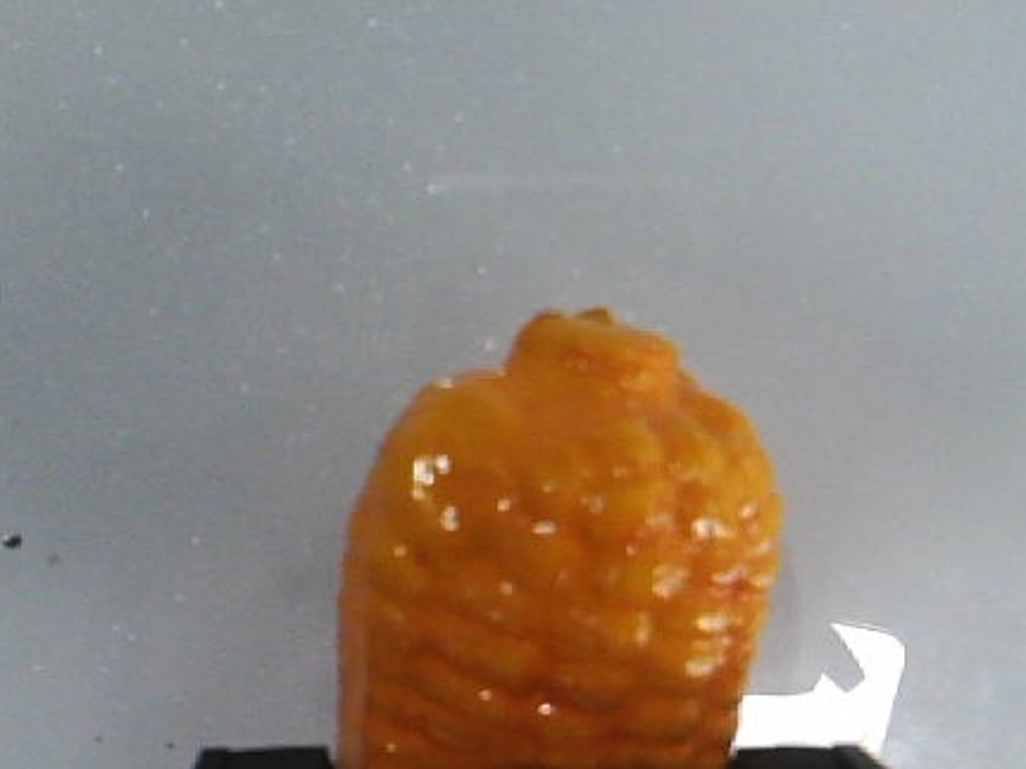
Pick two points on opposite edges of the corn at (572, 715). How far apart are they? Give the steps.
True size ≈ 3.8 cm
Edge pixels: (341, 715), (734, 715)
Apparent size = 734 - 341 = 393 px
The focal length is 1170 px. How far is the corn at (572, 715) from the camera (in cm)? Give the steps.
Distance from the camera = focal length · true size / apparent size = 1170 · 3.8 / 393 = 11.3 cm
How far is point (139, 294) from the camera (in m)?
0.147
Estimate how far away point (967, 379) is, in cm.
14.4
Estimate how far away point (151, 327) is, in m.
0.147
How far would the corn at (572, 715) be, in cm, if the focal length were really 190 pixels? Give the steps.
Distance from the camera = focal length · true size / apparent size = 190 · 3.8 / 393 = 1.8 cm
